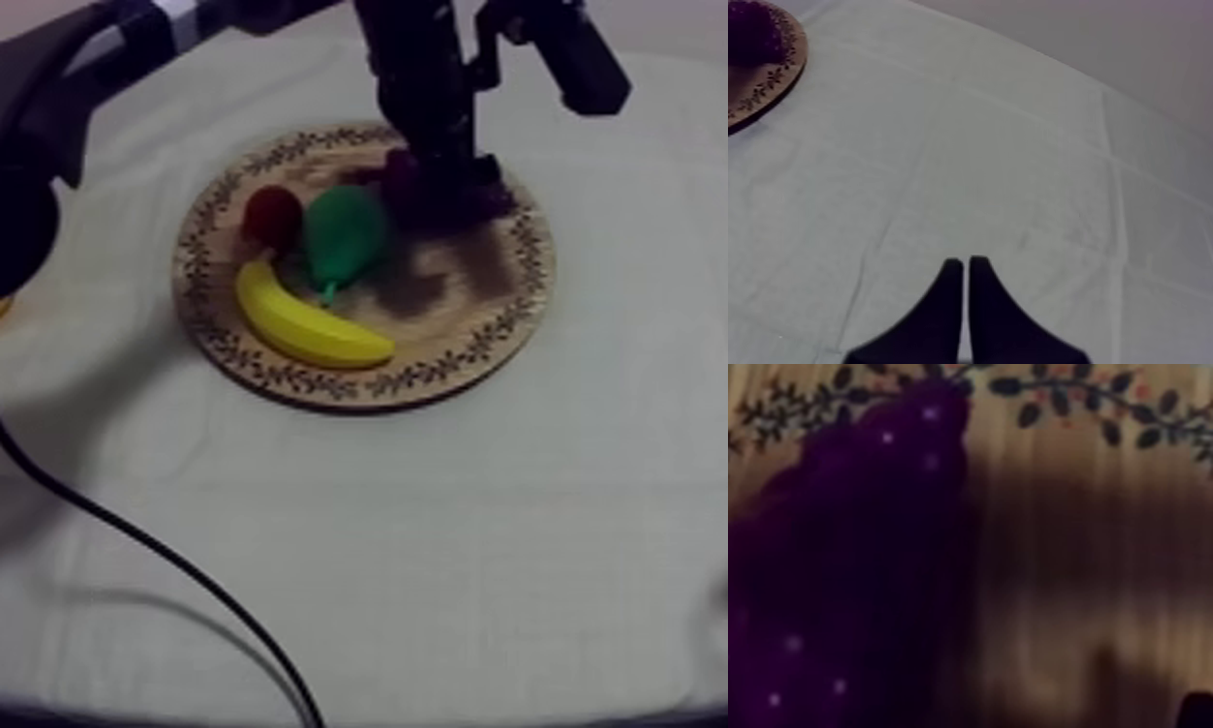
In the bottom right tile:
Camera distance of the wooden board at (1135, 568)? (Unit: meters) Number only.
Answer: 0.215
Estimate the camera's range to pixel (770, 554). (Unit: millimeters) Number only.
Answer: 184
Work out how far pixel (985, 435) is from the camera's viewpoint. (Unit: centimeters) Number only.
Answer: 21.5
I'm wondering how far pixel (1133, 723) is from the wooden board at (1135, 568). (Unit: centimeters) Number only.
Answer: 4.8
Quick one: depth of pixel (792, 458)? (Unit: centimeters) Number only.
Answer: 22.0
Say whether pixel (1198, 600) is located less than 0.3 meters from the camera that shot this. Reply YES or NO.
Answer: YES.
